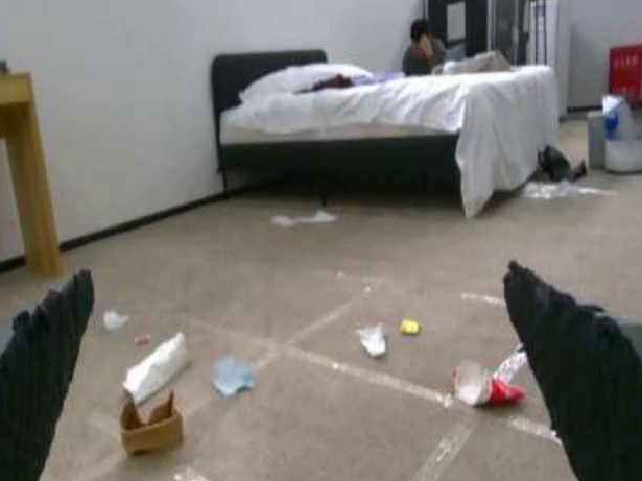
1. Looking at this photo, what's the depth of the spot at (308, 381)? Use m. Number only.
1.34
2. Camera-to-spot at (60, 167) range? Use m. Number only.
2.85
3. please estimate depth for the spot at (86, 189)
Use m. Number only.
2.98
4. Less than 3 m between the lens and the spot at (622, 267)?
yes
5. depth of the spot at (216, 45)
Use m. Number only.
3.79
